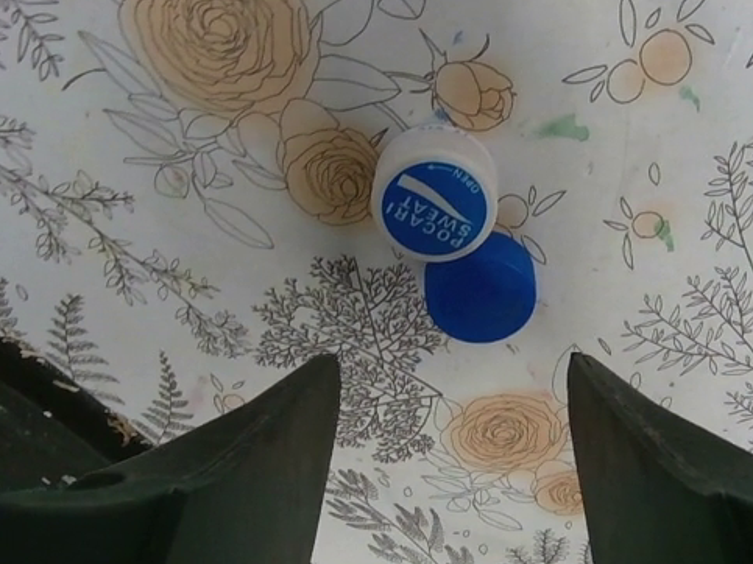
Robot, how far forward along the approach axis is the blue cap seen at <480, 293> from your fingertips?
2.0 cm.
